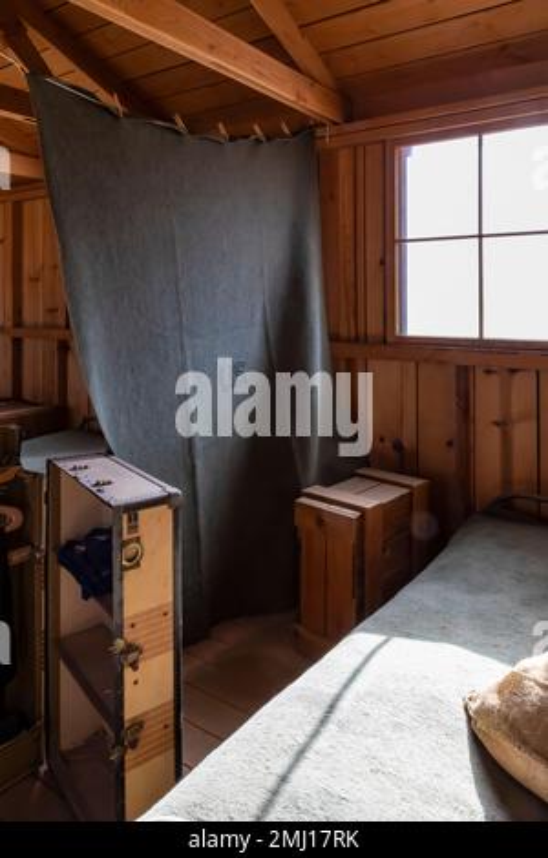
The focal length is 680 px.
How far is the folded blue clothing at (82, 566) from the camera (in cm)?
181.8
